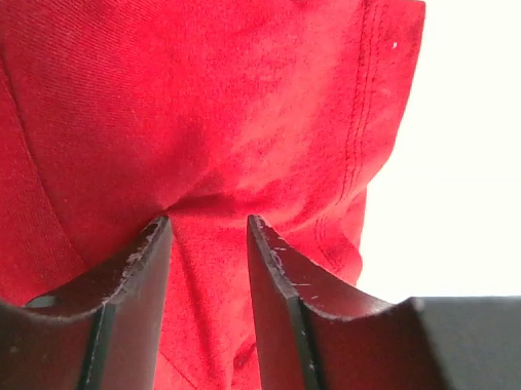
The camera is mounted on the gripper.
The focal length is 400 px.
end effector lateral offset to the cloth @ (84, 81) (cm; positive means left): 3.8
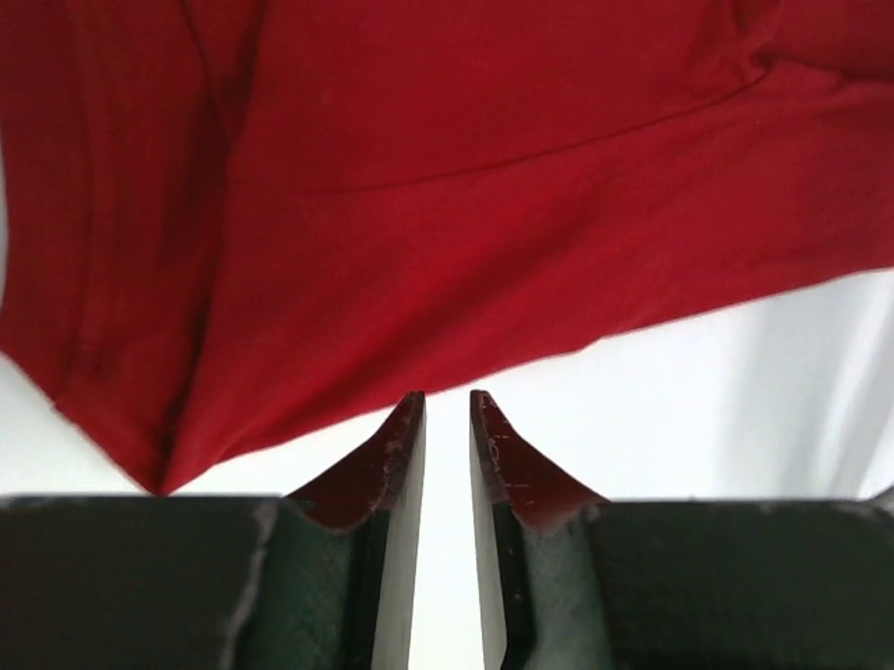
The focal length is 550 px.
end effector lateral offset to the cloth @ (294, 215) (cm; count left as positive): 4.6
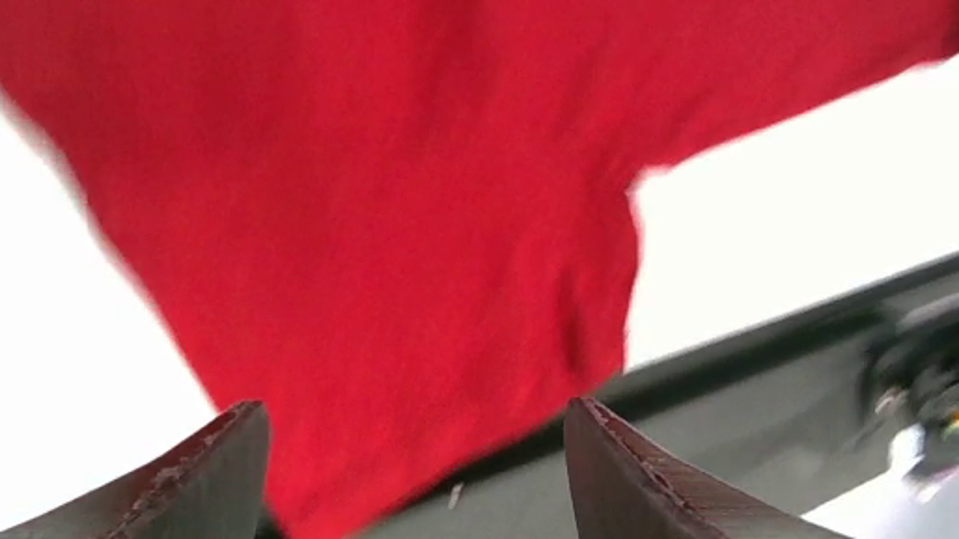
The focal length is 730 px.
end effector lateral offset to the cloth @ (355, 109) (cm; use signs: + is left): 1.9
